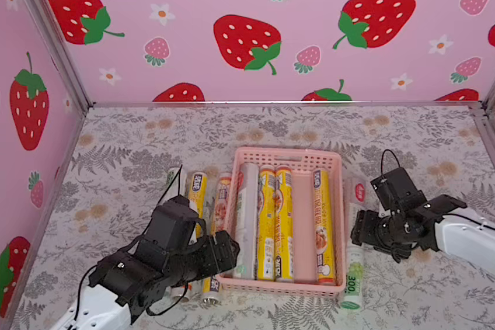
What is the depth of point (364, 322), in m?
0.855
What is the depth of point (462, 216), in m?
0.595
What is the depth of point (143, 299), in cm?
55.0
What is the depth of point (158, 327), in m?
0.853
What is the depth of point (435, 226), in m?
0.623
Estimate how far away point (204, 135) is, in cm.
116.9
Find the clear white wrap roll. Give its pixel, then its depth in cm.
(248, 176), 103.5 cm
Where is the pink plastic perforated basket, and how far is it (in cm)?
(230, 286), 86.8 cm
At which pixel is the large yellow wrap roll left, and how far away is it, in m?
(212, 288), 0.862 m
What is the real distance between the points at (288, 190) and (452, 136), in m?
0.505
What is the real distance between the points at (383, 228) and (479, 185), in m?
0.431
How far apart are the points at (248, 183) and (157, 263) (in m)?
0.441
